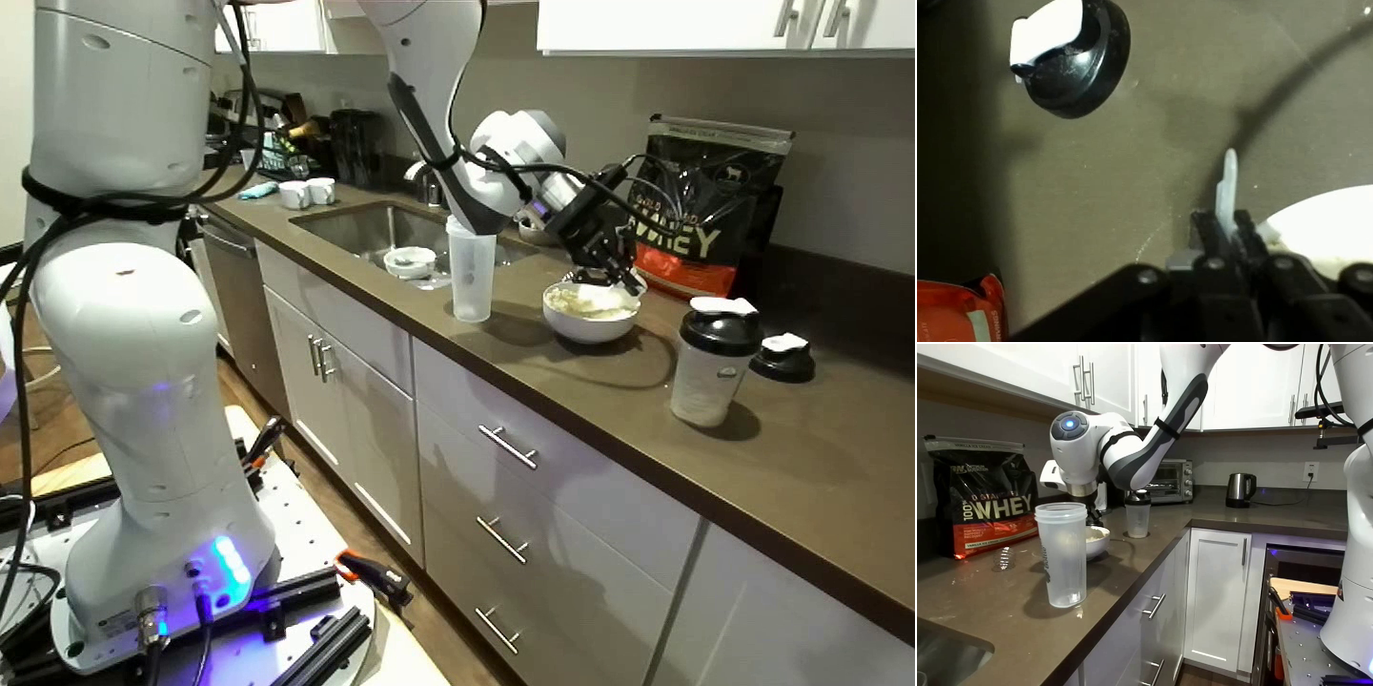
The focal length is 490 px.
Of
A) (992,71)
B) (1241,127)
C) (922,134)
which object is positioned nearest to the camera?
(1241,127)

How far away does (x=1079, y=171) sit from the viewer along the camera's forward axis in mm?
363

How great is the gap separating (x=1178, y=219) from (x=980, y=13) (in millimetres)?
323

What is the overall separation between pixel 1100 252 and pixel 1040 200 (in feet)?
0.254

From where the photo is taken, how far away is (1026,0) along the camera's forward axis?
45.0cm

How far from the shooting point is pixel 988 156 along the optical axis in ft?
1.428

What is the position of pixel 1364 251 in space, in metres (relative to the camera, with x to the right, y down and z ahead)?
(0.076, 0.028, 0.171)

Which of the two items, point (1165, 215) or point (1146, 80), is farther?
point (1146, 80)

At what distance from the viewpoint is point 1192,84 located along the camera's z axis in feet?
1.042

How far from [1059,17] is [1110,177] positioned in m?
0.112

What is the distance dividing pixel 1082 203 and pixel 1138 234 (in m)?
0.058

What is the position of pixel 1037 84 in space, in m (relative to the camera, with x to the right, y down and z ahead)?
(-0.079, -0.063, 0.364)

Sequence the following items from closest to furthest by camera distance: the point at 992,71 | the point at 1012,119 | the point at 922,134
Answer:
the point at 1012,119, the point at 992,71, the point at 922,134

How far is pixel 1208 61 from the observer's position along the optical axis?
31.3 centimetres

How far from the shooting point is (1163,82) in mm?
332

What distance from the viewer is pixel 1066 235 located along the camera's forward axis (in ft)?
1.169

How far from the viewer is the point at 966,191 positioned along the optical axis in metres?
0.444

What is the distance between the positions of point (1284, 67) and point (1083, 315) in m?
0.218

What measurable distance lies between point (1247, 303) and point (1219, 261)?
28mm

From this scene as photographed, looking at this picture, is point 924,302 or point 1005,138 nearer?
point 924,302

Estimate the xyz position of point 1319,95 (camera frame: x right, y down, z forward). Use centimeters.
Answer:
(9.2, -4.0, 26.5)

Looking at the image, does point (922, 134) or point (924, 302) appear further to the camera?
point (922, 134)

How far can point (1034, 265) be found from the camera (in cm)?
37.0
